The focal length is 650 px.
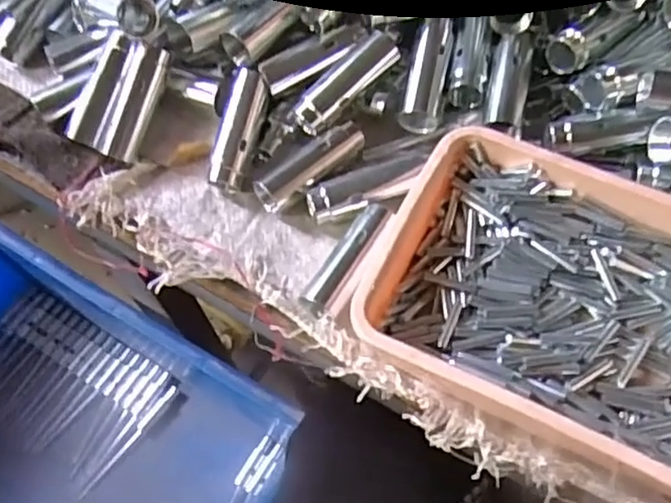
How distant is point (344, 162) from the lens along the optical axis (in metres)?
0.38

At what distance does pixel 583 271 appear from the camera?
1.097 ft

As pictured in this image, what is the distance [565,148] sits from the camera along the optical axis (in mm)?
355

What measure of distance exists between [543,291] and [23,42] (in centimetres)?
37.2

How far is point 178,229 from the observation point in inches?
14.85

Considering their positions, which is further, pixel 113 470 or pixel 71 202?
pixel 113 470

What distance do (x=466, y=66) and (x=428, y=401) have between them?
0.651 ft

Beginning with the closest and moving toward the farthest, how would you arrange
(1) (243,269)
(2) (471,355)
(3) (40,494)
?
(2) (471,355) < (1) (243,269) < (3) (40,494)

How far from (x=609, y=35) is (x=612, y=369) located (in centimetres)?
19.6

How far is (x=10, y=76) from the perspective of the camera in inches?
17.60

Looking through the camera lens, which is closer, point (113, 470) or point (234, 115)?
point (234, 115)

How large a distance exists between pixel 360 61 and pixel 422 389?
0.19 m

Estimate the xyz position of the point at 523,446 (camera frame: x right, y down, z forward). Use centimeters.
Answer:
(9.0, 9.4, 30.9)

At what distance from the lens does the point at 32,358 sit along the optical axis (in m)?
0.67

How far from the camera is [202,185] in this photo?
0.39m

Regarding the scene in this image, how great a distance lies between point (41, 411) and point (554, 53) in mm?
570

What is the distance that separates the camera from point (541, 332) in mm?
325

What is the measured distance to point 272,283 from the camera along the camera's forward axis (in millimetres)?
355

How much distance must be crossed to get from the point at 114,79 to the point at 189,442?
385mm

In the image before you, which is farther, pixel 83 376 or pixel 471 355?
pixel 83 376

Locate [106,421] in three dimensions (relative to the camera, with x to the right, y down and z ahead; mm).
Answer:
(-224, 167, 640)

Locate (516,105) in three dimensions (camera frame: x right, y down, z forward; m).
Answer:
(0.103, -0.083, 0.366)

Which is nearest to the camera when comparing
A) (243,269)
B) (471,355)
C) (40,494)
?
(471,355)
